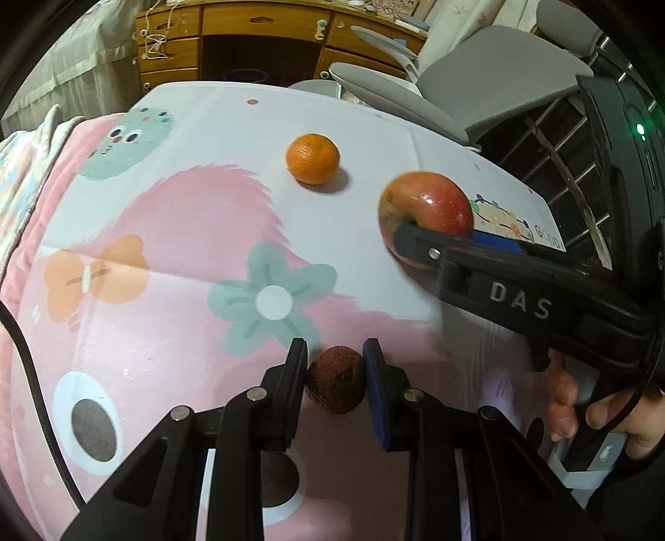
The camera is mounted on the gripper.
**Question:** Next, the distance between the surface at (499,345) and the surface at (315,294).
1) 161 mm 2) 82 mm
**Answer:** 1

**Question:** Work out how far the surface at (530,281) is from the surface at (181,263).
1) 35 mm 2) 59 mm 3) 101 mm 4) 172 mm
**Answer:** 4

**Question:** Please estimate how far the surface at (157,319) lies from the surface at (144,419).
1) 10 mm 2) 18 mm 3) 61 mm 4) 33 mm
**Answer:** 3

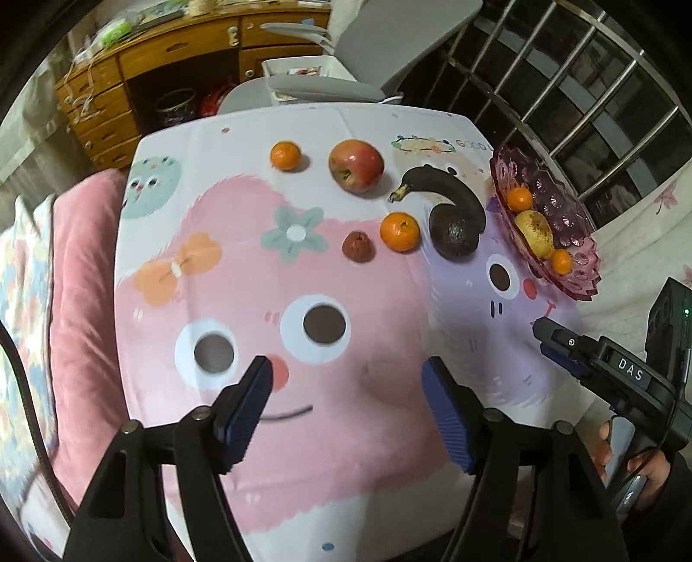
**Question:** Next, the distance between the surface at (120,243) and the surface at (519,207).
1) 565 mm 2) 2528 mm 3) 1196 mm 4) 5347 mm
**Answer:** 1

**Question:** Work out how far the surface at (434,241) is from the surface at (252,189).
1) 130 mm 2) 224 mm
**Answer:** 2

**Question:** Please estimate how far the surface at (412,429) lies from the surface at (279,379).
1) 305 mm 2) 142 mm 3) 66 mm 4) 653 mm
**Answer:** 2

